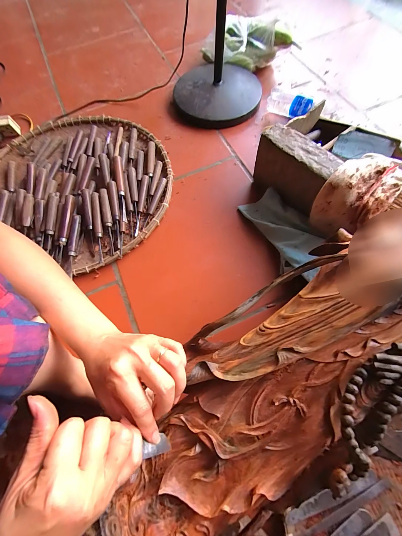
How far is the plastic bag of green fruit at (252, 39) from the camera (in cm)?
73.2
